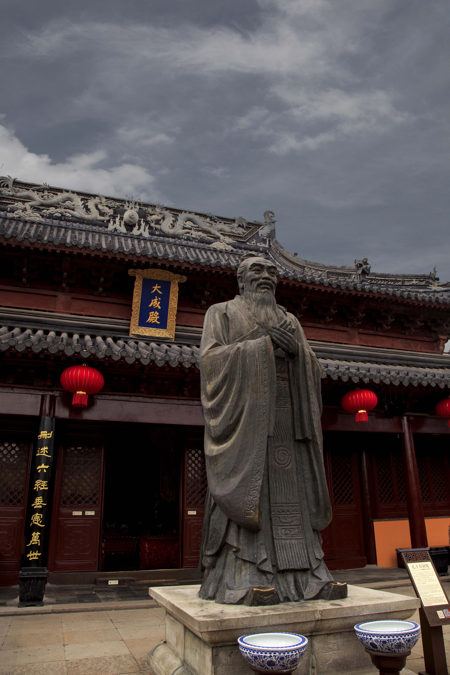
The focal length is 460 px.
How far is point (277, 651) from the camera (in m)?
2.21
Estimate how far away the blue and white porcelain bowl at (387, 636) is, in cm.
244.3
